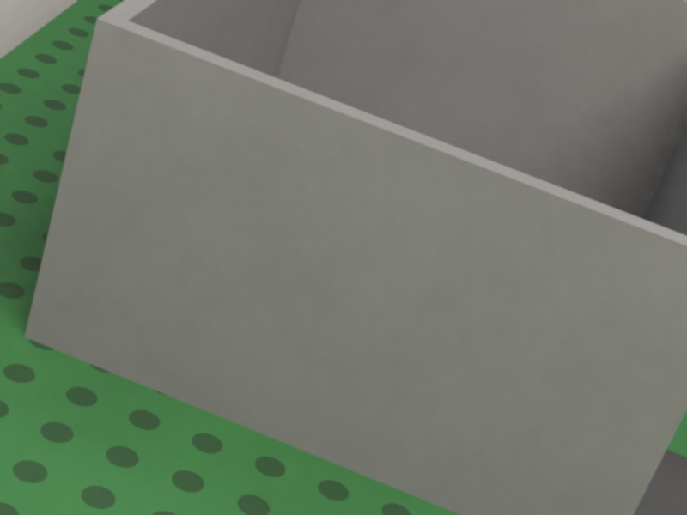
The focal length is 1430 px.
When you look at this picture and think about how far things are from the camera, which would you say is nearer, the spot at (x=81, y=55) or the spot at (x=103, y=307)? The spot at (x=103, y=307)
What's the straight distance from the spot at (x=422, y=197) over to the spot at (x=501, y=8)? 39.1 cm
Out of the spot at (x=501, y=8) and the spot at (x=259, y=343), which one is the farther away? The spot at (x=501, y=8)
